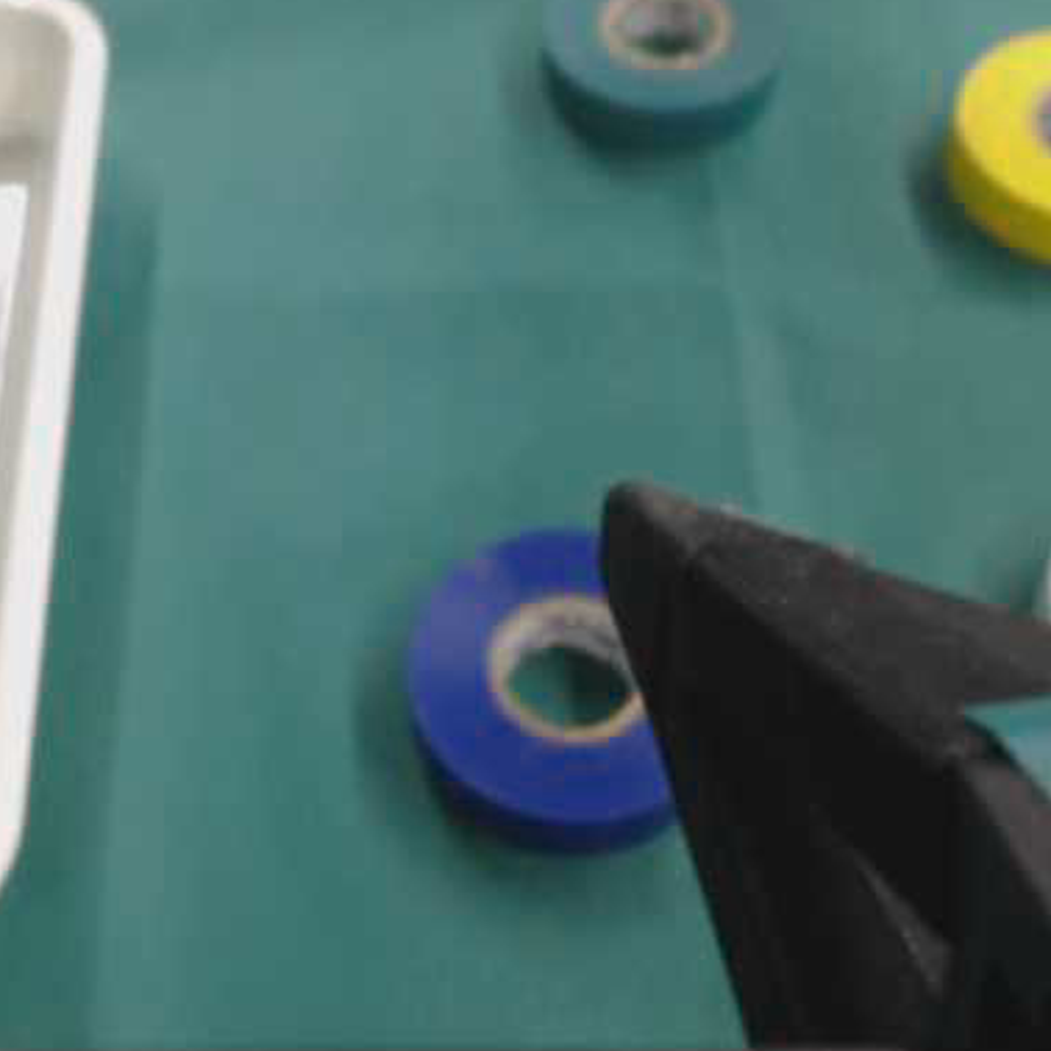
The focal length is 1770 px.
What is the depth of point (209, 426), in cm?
47.2
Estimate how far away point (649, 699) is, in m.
0.153
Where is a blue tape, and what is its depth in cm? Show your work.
Location: (621, 101)
Edge pixels: (543, 47), (779, 47)
Size in the image = 779 - 543 = 236 px
Actual size: about 6.8 cm
Distance from the camera = focal length * actual size / size in the image = 1770 * 6.8 / 236 = 51.0 cm
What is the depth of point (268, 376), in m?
0.481
